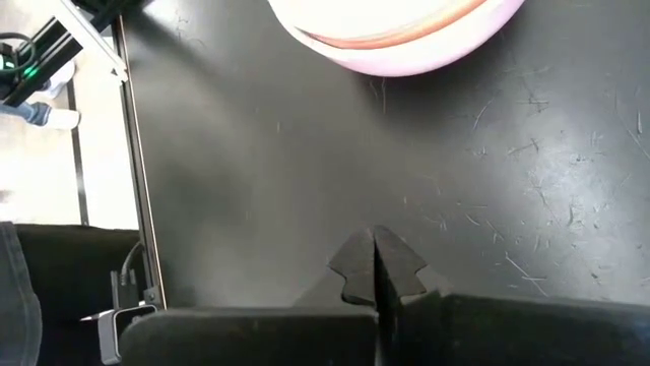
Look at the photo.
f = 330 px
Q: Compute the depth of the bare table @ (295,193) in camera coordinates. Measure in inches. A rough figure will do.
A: 12 inches.
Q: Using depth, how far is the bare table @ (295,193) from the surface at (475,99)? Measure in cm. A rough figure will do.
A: 18 centimetres.
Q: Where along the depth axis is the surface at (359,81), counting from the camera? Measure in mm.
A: 304 millimetres.
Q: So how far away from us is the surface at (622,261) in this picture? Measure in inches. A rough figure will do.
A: 8 inches.
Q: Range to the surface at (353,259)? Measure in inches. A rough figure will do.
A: 3 inches.
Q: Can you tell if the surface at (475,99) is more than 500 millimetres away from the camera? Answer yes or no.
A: No.
